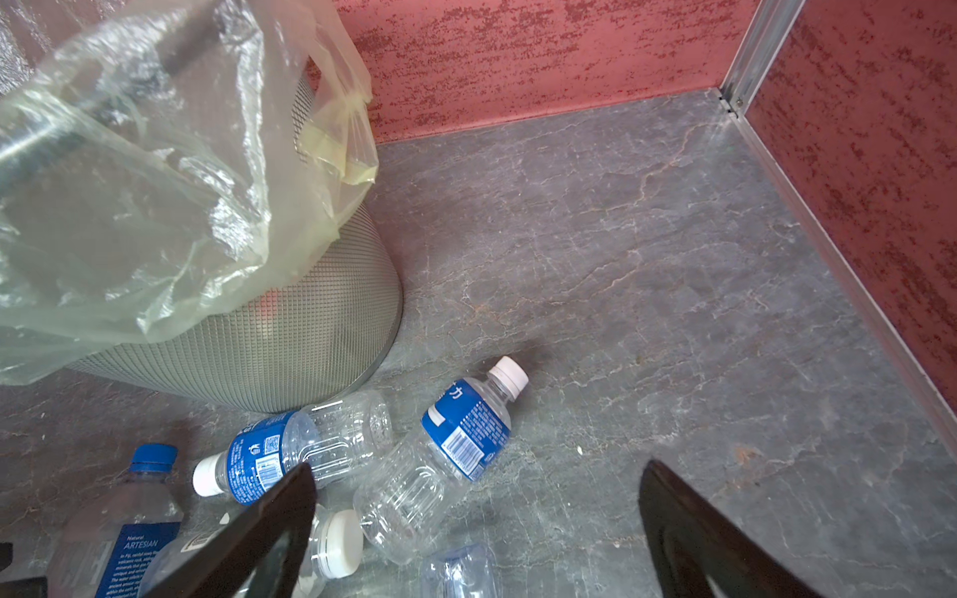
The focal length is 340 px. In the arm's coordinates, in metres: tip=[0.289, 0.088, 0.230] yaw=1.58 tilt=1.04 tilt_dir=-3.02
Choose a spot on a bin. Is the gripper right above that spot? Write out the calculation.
Bin: at (269, 342)
Spot straight below the gripper: (519, 503)
Gap right in the picture ≈ -0.170 m
Gap up in the picture ≈ 0.097 m
Picture right, in the arm's axes = (cos(yaw), sin(yaw)) = (cos(1.58), sin(1.58)) = (-0.009, 1.000)
Picture up, in the arm's axes = (-sin(yaw), cos(yaw)) = (-1.000, -0.009)
Move = gap right × picture right + gap up × picture up = -0.170 × (-0.009, 1.000) + 0.097 × (-1.000, -0.009) = (-0.095, -0.171) m
Goal = tip + move = (0.289, 0.088) + (-0.095, -0.171) = (0.194, -0.083) m
Length of the move = √((-0.095)² + (-0.171)²) = 0.196 m
Lined up (within 0.02 m)? 0.196 ≥ 0.02, so no
